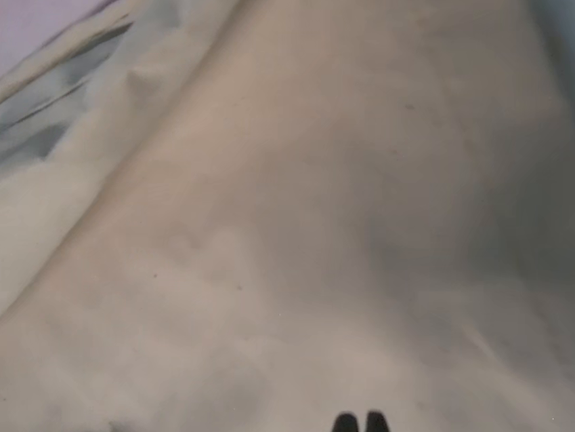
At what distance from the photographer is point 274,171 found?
0.150 metres

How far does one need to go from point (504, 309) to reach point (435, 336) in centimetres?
2.2

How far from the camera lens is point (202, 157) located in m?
0.163

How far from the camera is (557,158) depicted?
11.6cm

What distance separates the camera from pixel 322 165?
0.143 meters

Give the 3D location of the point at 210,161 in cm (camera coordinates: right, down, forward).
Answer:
(-2.5, -1.8, 16.2)

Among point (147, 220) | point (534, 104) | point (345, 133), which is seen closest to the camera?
point (534, 104)

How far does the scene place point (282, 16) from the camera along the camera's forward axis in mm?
144

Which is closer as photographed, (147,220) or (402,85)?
(402,85)

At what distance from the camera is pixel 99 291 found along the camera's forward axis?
0.626 feet

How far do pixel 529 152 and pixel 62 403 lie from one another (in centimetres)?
19.8

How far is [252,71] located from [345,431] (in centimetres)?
10.6

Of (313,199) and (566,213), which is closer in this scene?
(566,213)

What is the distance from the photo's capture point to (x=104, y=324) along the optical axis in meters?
0.190

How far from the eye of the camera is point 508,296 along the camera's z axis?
128 millimetres

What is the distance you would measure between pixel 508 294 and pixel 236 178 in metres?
0.092

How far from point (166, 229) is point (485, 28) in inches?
4.82

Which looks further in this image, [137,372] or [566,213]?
[137,372]

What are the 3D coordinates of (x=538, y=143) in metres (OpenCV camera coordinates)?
(0.070, -0.019, 0.117)

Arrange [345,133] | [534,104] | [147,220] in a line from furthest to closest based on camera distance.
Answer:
[147,220]
[345,133]
[534,104]

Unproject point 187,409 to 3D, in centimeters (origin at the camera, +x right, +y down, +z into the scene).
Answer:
(-3.3, 6.1, 17.1)

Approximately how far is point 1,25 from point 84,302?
4.87 inches

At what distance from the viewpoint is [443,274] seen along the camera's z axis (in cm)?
13.5
